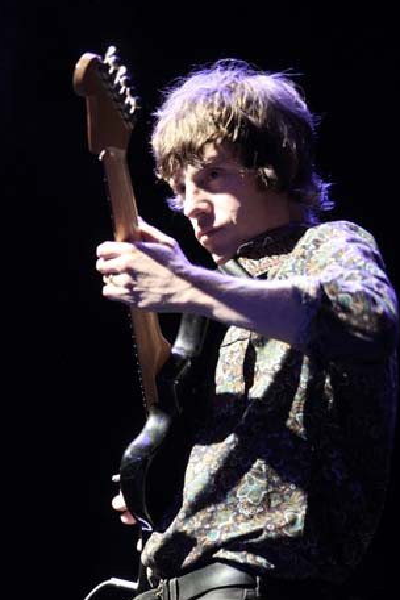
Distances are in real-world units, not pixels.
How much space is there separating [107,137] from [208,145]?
31 centimetres

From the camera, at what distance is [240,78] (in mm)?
3971

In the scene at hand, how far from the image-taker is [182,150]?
3832mm

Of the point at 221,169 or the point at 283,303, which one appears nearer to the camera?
the point at 283,303

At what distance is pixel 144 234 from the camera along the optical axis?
10.7 ft

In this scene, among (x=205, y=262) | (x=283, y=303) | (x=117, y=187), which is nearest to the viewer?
(x=283, y=303)

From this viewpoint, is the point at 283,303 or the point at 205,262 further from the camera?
the point at 205,262

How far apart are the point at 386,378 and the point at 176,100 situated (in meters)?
0.97

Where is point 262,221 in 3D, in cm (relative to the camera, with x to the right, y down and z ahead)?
(11, -14, 373)

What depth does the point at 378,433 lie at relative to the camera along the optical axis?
10.6ft

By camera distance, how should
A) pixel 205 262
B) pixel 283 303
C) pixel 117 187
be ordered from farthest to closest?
pixel 205 262 → pixel 117 187 → pixel 283 303

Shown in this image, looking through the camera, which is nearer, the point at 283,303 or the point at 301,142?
the point at 283,303

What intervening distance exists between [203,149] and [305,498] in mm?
957

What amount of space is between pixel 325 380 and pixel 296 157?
0.77m

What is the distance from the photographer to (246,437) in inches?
124

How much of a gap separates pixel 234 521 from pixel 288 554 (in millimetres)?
101

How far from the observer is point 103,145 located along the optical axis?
353 centimetres

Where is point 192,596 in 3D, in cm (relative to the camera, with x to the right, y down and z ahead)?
(-1, 45, 310)

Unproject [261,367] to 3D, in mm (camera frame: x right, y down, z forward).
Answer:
(98, 109, 3248)

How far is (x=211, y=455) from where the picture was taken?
3.20 metres

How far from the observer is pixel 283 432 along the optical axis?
3.13 m

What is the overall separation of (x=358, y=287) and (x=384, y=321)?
0.07 metres

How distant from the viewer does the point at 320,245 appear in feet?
10.8
